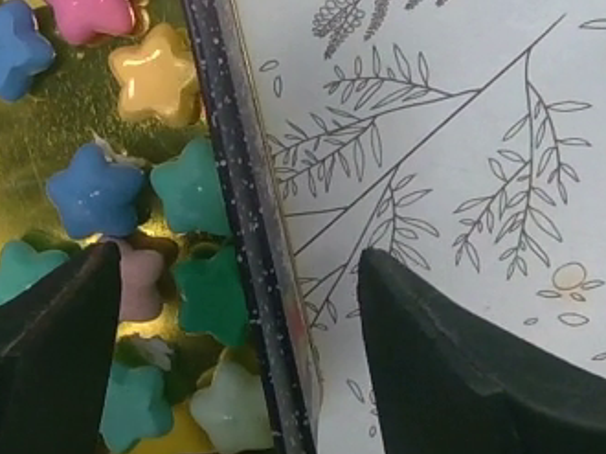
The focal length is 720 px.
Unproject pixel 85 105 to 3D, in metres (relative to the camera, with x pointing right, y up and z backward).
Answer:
(-0.056, 0.031, -0.179)

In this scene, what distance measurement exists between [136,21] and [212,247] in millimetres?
59

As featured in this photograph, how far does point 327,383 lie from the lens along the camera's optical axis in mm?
193

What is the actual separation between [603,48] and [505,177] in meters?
0.037

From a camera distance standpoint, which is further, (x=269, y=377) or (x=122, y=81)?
(x=122, y=81)

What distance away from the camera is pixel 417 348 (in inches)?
3.97

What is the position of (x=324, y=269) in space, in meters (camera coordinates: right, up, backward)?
(0.005, -0.011, -0.187)

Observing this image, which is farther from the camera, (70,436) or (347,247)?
(347,247)

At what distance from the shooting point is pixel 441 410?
9.0 cm

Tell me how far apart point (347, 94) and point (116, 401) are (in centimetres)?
9.7

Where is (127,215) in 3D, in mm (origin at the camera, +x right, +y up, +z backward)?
(-43, 3, -172)

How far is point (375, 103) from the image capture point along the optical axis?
0.584ft

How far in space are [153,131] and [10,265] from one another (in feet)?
0.162

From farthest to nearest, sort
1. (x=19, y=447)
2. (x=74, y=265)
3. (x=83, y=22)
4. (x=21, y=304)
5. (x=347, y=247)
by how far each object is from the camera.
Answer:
1. (x=347, y=247)
2. (x=83, y=22)
3. (x=74, y=265)
4. (x=21, y=304)
5. (x=19, y=447)

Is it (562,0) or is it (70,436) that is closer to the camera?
(70,436)

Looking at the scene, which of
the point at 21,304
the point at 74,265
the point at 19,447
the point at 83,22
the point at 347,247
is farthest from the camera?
the point at 347,247

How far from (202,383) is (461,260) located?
0.074 m

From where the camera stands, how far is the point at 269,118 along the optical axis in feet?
0.591

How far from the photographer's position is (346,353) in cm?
19.1

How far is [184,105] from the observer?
16.7 cm

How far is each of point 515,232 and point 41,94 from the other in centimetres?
12.5

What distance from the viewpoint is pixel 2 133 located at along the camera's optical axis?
18.2 cm

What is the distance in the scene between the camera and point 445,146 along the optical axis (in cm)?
17.9
